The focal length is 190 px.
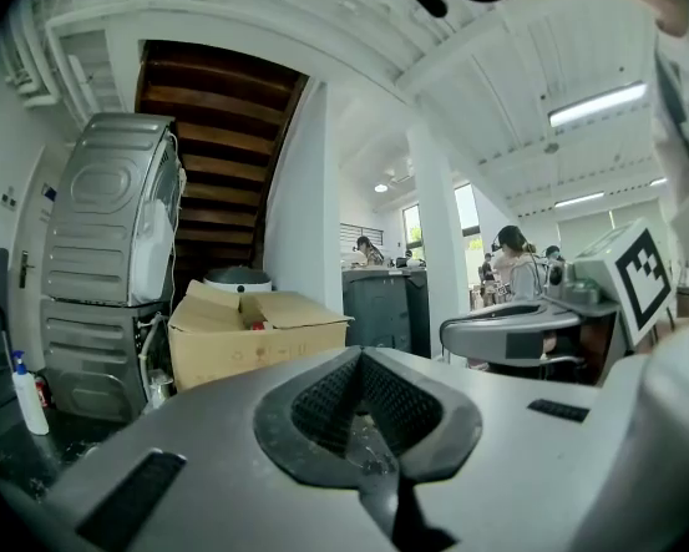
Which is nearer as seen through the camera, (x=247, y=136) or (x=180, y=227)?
(x=247, y=136)

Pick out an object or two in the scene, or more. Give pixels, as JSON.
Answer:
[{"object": "bottle", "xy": [29, 394]}]

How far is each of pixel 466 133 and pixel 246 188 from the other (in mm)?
2545

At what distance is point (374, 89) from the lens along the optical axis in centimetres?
97.1

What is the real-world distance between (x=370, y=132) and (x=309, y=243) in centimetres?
348.4

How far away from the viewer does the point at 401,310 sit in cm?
128.0

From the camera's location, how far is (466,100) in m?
1.127

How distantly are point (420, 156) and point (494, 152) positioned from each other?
63.79 inches

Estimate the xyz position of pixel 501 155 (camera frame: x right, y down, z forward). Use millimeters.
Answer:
(2186, -1652, 1807)

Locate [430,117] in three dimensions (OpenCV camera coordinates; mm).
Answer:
(774, -1433, 1267)

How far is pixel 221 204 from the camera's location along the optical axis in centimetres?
170.4

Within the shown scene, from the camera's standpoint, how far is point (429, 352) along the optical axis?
144.5cm

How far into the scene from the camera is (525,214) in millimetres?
3857

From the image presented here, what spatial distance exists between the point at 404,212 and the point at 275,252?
5996 millimetres

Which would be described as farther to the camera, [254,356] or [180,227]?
[180,227]

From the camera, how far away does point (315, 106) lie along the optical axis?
3.554 ft

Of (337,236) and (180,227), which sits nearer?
(337,236)

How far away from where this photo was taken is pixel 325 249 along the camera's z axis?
0.881 meters
